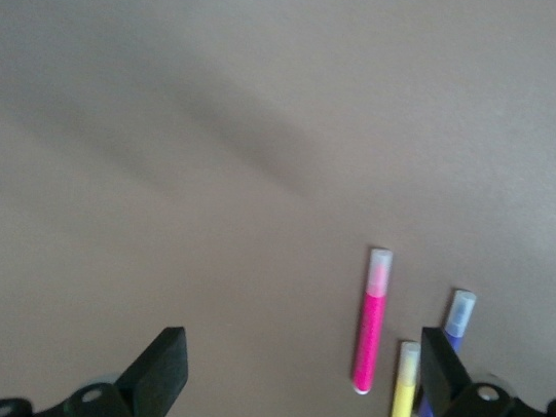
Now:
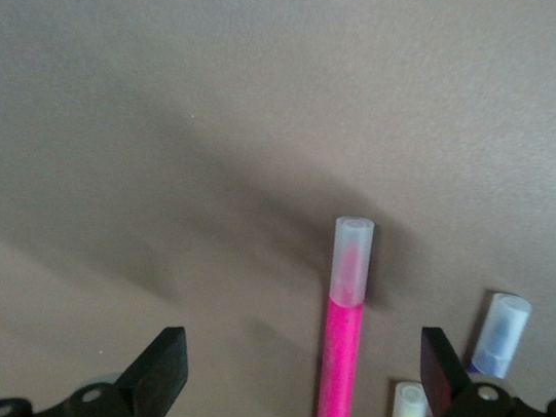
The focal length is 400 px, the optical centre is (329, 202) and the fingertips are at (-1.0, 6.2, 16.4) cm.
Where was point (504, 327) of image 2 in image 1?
[461, 309]
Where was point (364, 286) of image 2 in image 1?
[386, 285]
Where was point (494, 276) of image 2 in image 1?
[456, 280]
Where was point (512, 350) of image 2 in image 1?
[466, 321]
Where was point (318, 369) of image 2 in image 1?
[356, 333]
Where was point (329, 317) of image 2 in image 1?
[365, 303]
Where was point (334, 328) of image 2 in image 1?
[368, 309]
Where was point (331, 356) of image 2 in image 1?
[366, 326]
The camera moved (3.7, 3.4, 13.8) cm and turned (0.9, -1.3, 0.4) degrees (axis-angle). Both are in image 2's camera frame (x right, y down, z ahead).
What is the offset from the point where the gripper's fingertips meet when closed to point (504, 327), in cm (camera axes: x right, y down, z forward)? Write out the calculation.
In image 1: (461, 309)
Lens distortion: small
Without the rotation = (461, 309) rotated by (-0.9, 1.3, -0.4) degrees = (473, 316)
Disparity in x = 473 - 504 = -31 px
Pixels from centre = 473 - 329 = 144 px
Depth = (focal length × move right - pixels from centre × move ahead) / disparity = (400 × 3.7 - 144 × 13.8) / (-31) = (1480 - 1987.2) / (-31) = -507.2 / (-31) = 16.4 cm
Right of the camera = (x - centre x) × depth / focal length = (504 - 329) × 16.4 / 400 = 7.2 cm
Down from the camera = (y - centre y) × depth / focal length = (327 - 202) × 16.4 / 400 = 5.1 cm
From the fingertips = (right, down, depth) - fingertips = (7.2, 5.1, 16.4) - (-1.0, 6.2, 16.4) = (8.2, -1.1, 0.0) cm
Between the fingers? no
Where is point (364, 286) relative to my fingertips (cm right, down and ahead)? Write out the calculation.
In image 1: (386, 285)
Lens distortion: small
Without the rotation = (386, 285) rotated by (-0.9, 1.3, -0.4) degrees = (396, 291)
Disparity in x = 396 - 364 = 32 px
Pixels from centre = 396 - 329 = 67 px
Depth = (focal length × move right - pixels from centre × move ahead) / disparity = (400 × 3.7 - 67 × 13.8) / 32 = (1480 - 924.6) / 32 = 555.4 / 32 = 17.4 cm
Right of the camera = (x - centre x) × depth / focal length = (364 - 329) × 17.4 / 400 = 1.5 cm
Down from the camera = (y - centre y) × depth / focal length = (286 - 202) × 17.4 / 400 = 3.7 cm
From the fingertips = (right, down, depth) - fingertips = (1.5, 3.7, 17.4) - (-1.0, 6.2, 16.4) = (2.5, -2.5, 1.0) cm
Between the fingers? no
